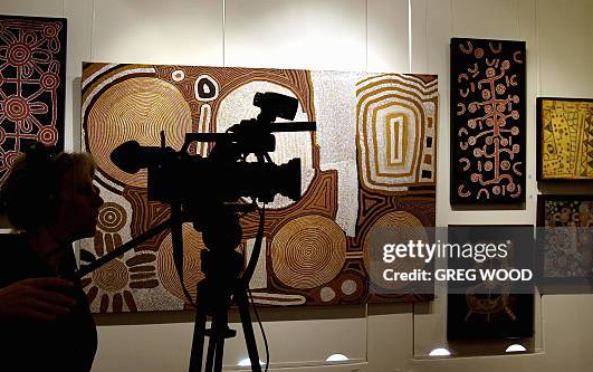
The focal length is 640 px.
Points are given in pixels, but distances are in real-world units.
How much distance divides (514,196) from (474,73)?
0.44 metres

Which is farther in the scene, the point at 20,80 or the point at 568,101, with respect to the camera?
the point at 568,101

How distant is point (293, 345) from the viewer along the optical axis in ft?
6.74

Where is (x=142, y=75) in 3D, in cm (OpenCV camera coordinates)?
(-47, -34, 196)

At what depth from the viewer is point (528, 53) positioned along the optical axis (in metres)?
2.24

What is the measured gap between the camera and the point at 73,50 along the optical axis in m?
1.96

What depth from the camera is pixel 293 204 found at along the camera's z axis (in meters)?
2.04

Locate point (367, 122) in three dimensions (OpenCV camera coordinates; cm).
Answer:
(23, -21, 209)

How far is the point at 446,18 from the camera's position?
85.9 inches

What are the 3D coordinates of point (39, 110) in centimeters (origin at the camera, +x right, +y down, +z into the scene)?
(-76, -22, 191)

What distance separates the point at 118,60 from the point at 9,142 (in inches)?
15.8

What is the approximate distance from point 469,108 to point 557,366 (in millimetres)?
956

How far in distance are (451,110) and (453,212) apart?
1.14 ft

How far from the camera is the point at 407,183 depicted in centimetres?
211

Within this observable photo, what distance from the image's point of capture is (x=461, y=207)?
7.12 ft

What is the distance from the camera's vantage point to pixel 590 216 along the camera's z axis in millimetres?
2247

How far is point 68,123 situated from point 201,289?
0.85 metres

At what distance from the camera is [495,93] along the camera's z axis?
2187mm

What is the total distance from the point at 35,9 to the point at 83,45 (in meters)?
0.17
